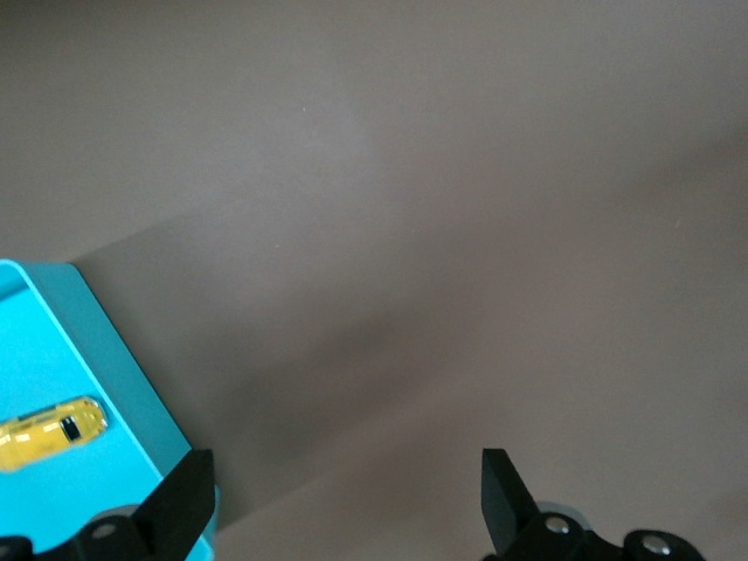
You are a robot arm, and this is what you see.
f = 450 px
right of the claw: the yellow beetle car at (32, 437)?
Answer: No
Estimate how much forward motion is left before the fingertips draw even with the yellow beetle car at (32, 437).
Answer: Close to 25.4 cm.
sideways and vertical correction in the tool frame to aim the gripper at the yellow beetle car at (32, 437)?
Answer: Move 31.9 cm to the left and 10.5 cm down.
